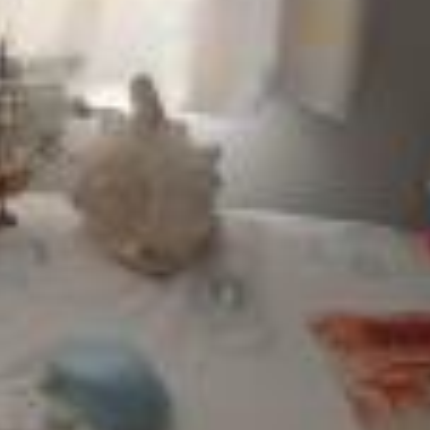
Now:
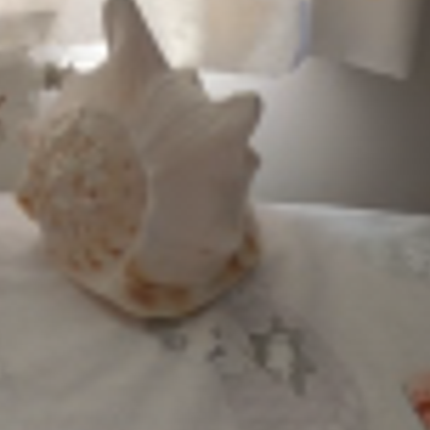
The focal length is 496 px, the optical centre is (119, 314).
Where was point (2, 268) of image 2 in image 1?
[59, 239]
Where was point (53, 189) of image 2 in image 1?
[96, 193]
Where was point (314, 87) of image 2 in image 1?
[274, 123]
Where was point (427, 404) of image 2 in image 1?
[318, 326]
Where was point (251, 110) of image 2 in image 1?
[214, 155]
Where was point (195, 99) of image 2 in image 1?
[184, 145]
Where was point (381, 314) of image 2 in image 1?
[297, 278]
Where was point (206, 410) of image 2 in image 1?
[184, 317]
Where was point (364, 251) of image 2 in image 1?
[293, 242]
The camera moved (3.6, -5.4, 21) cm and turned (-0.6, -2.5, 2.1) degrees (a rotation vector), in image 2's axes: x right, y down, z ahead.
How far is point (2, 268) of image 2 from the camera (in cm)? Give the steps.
Same point in image 1: (59, 239)
Lens distortion: small
Without the rotation = (59, 239) rotated by (0.6, 2.5, -2.1) degrees = (78, 236)
Disparity in x = 78 - 2 = 76 px
Pixels from centre = 78 - 119 = -41 px
Depth = (focal length × move right - pixels from centre × move ahead) / disparity = (496 × 3.6 - (-41) × 21) / 76 = (1785.6 - (-861)) / 76 = 2646.6 / 76 = 34.8 cm
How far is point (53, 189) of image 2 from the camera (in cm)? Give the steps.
Same point in image 1: (96, 193)
Lens distortion: small
Without the rotation = (96, 193) rotated by (0.6, 2.5, -2.1) degrees = (113, 188)
Disparity in x = 113 - 53 = 60 px
Pixels from centre = 113 - 119 = -6 px
Depth = (focal length × move right - pixels from centre × move ahead) / disparity = (496 × 3.6 - (-6) × 21) / 60 = (1785.6 - (-126)) / 60 = 1911.6 / 60 = 31.9 cm
